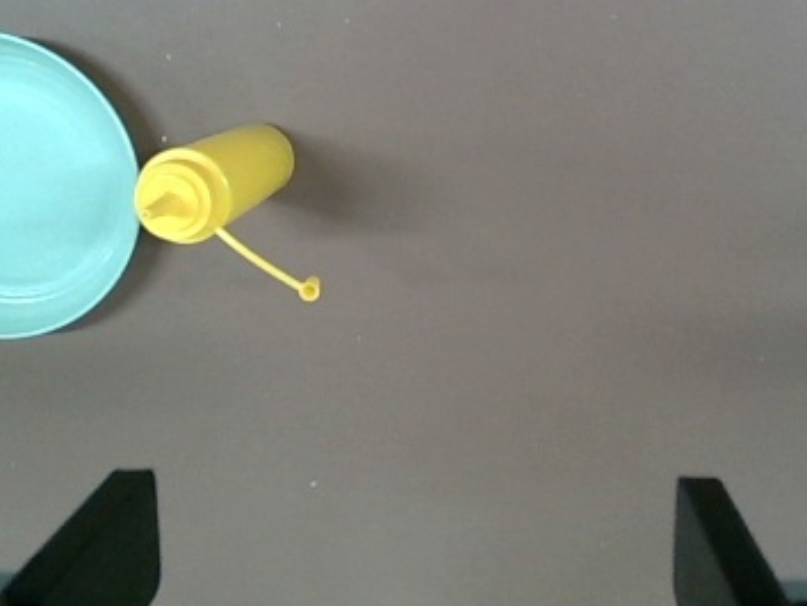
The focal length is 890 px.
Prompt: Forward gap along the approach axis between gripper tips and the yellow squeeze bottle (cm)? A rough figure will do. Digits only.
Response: 27

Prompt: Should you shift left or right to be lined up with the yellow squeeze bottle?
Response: left

